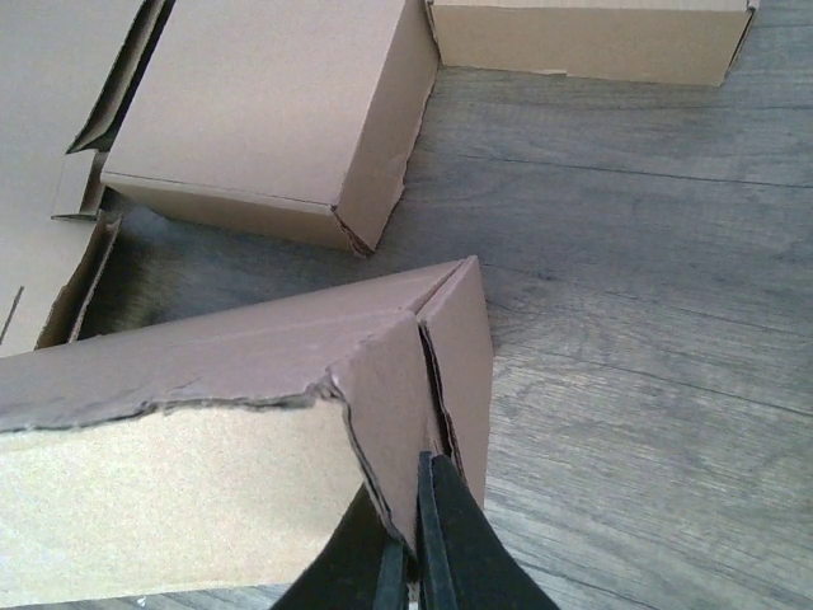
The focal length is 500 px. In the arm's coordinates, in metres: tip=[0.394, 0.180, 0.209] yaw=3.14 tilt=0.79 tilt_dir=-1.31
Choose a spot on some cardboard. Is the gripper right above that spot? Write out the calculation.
Cardboard: pixel (272, 121)
Going straight down, the gripper lands at: (412, 484)
Offset right in the picture ~ -0.121 m
Offset up in the picture ~ 0.205 m
Picture right, in the arm's axes = (cos(yaw), sin(yaw)) = (cos(3.14), sin(3.14)) = (-1.000, 0.002)
Picture up, in the arm's axes = (-sin(yaw), cos(yaw)) = (-0.002, -1.000)
Move = offset right * picture right + offset up * picture up = -0.121 * (-1.000, 0.002) + 0.205 * (-0.002, -1.000) = (0.121, -0.205) m
New position = tip + move = (0.394, 0.180) + (0.121, -0.205) = (0.515, -0.025) m
Length of the move = sqrt(0.121**2 + (-0.205)**2) = 0.238 m
Lined up (within 0.02 m)? 0.238 >= 0.02, so no
